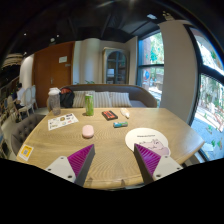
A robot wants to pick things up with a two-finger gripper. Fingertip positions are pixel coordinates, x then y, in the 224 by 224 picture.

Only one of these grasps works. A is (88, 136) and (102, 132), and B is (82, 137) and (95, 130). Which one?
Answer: B

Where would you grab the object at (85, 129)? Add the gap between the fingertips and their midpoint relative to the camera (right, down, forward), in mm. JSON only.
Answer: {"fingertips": [[80, 133], [95, 131]], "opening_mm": 79, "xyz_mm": [-124, 107, 434]}

